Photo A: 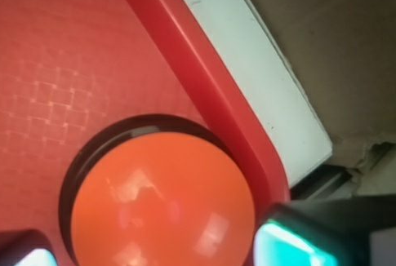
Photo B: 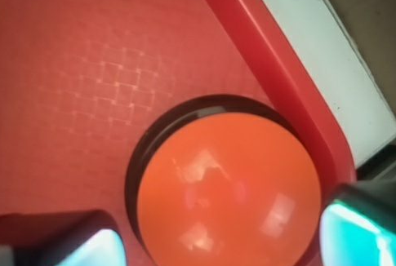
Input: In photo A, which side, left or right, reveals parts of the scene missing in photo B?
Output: right
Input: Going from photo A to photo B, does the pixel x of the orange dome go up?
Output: yes
